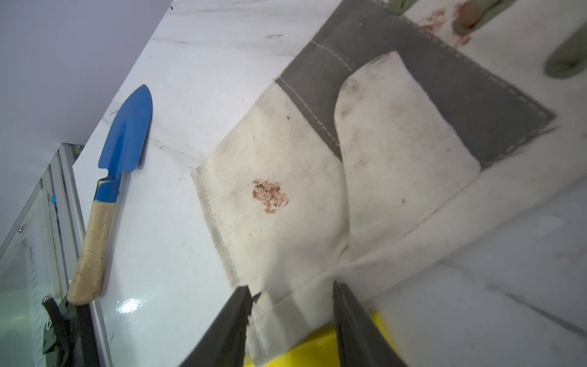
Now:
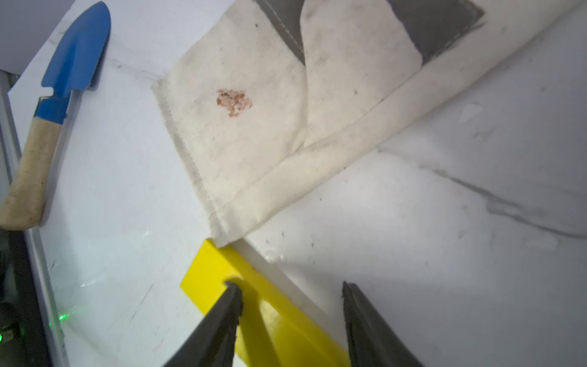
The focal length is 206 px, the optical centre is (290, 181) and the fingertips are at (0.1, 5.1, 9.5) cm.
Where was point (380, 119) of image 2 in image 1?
[434, 234]
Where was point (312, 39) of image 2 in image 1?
[350, 139]
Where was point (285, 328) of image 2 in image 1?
out of view
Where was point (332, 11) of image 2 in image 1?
[369, 111]
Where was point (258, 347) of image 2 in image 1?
out of view
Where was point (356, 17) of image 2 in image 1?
[397, 118]
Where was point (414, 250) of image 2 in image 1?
out of view
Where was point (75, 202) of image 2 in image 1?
[128, 278]
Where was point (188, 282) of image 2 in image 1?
out of view
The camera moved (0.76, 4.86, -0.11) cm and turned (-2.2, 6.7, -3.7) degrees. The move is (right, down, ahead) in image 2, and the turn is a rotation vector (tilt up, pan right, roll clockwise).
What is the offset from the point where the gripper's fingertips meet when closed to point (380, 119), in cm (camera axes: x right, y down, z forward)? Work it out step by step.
Match in image 1: (434, 234)
Lens distortion: small
With the camera's turn undone = (434, 234) rotated by (2.2, -6.7, 3.7) degrees = (397, 230)
Parallax in y = 230 - 119 = 111 px
Pixels from centre = 230 - 181 = 49 px
Depth = (focal length * move down - pixels from centre * move ahead) / parallax = (206 * 4.86 - 49 * (-0.11)) / 111 = (1001.16 - (-5.39)) / 111 = 1006.55 / 111 = 9.1 cm
Right of the camera ≈ 4.0 cm
Down from the camera ≈ -2.5 cm
Offset = (right, down, depth) - fingertips = (4.0, -2.5, 9.1) - (0.1, 5.1, 9.5) = (3.9, -7.6, -0.4) cm
Between the fingers? no
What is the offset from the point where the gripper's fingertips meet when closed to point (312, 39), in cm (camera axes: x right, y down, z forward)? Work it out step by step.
Match in image 1: (350, 139)
Lens distortion: small
With the camera's turn undone = (350, 139) rotated by (2.2, -6.7, 3.7) degrees = (328, 135)
Parallax in y = 135 - 39 = 96 px
Pixels from centre = 135 - 181 = -46 px
Depth = (focal length * move down - pixels from centre * move ahead) / parallax = (206 * 4.86 - (-46) * (-0.11)) / 96 = (1001.16 - 5.06) / 96 = 996.1 / 96 = 10.4 cm
Right of the camera ≈ 1.2 cm
Down from the camera ≈ -6.7 cm
Offset = (right, down, depth) - fingertips = (1.2, -6.7, 10.4) - (0.1, 5.1, 9.5) = (1.1, -11.8, 0.9) cm
Between the fingers? no
